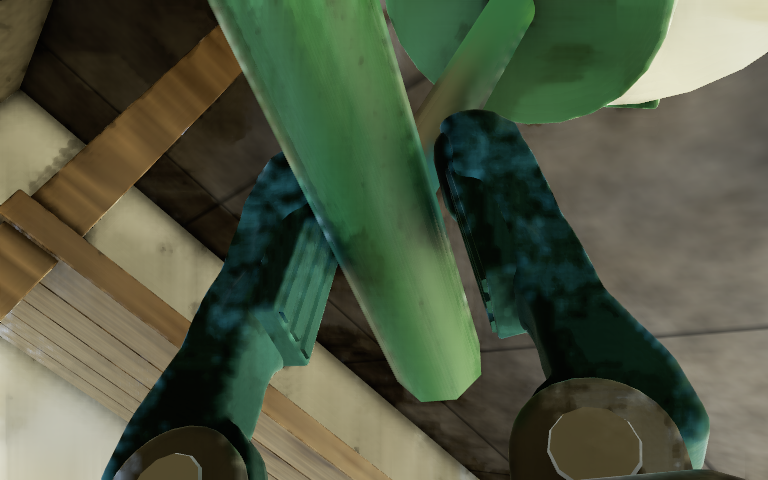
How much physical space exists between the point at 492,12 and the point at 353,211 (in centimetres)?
7.5

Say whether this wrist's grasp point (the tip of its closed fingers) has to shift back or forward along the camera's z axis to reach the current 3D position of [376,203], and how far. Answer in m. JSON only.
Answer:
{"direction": "back", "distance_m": 0.028}

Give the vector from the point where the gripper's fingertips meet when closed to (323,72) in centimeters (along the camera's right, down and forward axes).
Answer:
(-1.0, -0.9, -4.4)

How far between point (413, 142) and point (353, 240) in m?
0.02

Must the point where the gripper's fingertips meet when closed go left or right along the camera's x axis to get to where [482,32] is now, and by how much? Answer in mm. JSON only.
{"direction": "right", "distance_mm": 21}

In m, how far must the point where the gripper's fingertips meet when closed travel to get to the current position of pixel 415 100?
0.47

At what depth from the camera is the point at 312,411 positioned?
3.612ft

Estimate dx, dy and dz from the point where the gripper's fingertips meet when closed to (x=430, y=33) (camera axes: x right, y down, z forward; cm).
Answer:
(1.2, -4.6, 4.8)

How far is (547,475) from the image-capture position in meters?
0.06

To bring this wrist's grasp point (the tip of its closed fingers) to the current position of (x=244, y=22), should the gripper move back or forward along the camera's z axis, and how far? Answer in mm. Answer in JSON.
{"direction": "back", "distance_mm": 48}

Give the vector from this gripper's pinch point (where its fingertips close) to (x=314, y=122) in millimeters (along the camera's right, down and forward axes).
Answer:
(-12, -4, -38)

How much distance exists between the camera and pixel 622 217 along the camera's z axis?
1.867ft

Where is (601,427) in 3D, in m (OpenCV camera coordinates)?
(0.023, 0.020, 0.063)

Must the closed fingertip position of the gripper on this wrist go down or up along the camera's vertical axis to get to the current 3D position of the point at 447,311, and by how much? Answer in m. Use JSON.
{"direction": "down", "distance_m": 0.027}

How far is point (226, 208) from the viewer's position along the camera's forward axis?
902mm

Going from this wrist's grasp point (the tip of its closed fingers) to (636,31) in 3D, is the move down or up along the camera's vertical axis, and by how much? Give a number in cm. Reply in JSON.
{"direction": "up", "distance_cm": 3.7}

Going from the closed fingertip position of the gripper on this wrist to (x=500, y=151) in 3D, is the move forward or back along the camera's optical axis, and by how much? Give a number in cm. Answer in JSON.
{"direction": "back", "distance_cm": 1.9}

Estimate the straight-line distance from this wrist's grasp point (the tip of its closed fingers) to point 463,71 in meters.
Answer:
0.03

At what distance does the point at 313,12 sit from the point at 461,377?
0.09 meters

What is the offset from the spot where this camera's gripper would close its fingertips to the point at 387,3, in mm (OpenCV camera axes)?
(-1, -54, 47)
